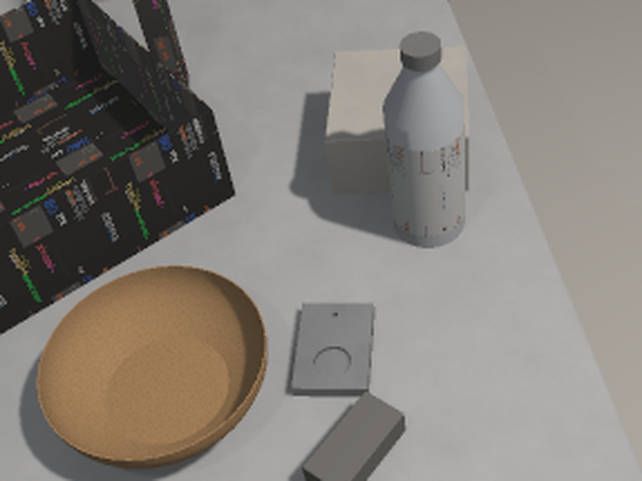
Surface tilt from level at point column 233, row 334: 36°
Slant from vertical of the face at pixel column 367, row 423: 90°
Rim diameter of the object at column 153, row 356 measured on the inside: 17.1 centimeters
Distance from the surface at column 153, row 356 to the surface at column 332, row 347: 14.6 centimeters
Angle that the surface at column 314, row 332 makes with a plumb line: 90°
